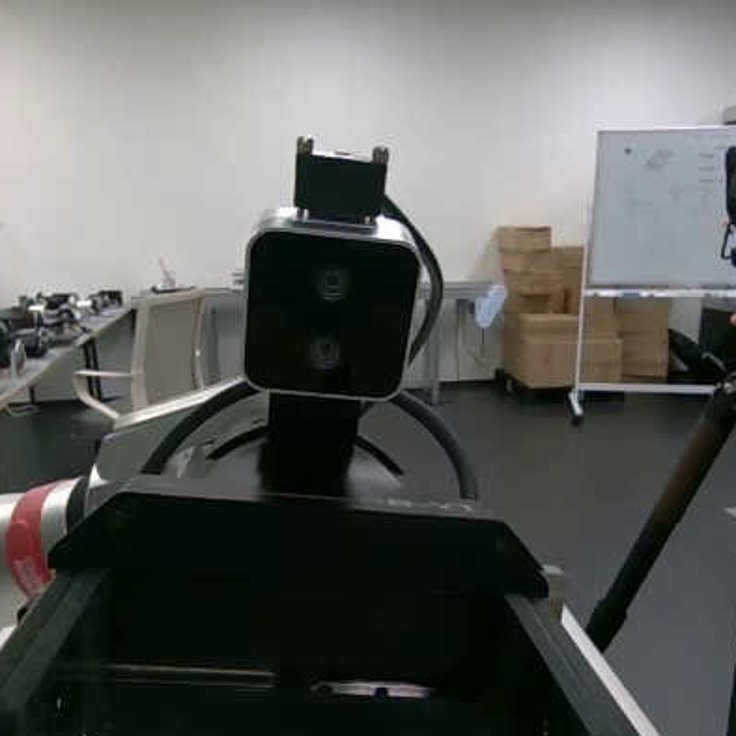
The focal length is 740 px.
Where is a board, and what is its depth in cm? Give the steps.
Pixel: (651, 206)
Edges: (699, 128), (702, 284)
Size in pixels = √((702 - 699)² + (284 - 128)²) = 156 px
Real size ≈ 93.1 cm
Distance = focal length × real size / size in pixels = 740 × 93.1 / 156 = 441.6 cm
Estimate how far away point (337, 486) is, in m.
0.191
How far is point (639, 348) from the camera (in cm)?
508.3
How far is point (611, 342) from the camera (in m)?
5.015
